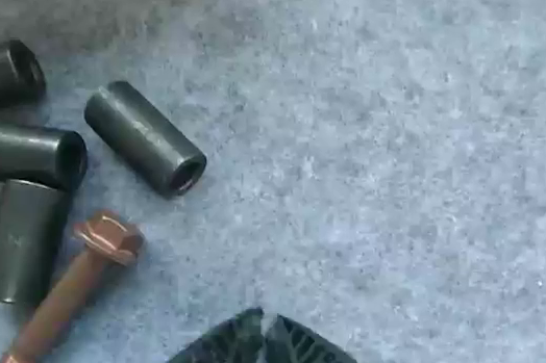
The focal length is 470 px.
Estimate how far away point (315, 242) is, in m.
0.140
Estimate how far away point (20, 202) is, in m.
0.130
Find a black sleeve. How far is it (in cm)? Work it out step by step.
Pixel: (144, 136)
Edge pixels: (124, 159), (165, 116)
Span in the image = √((165 - 124)² + (159 - 116)²) = 59 px
Real span ≈ 1.7 cm
Distance = focal length × real span / span in the image = 470 × 1.7 / 59 = 13.5 cm
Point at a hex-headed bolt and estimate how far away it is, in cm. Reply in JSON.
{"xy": [63, 301], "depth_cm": 12.6}
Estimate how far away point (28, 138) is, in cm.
13.0
